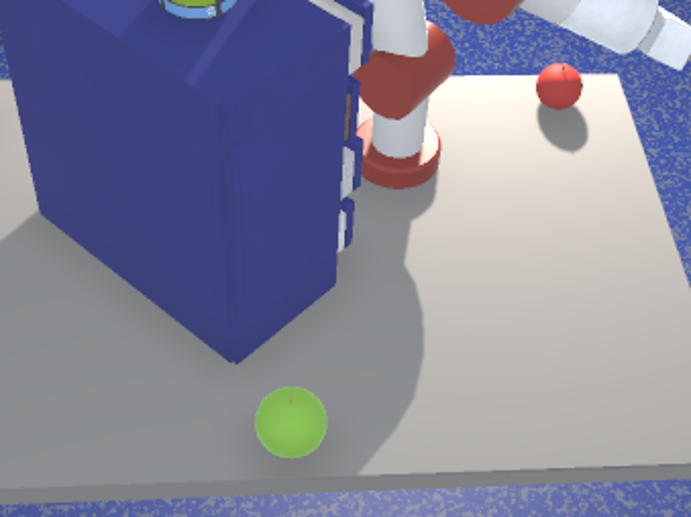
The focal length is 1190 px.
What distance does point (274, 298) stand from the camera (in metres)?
1.275

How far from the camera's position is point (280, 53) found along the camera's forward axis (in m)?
1.069

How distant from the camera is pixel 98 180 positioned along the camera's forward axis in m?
1.266

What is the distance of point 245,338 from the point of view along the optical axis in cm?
127.5

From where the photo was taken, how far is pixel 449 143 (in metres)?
1.548

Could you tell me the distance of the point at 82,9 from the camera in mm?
1100

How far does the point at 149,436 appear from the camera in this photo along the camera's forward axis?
122.6 cm
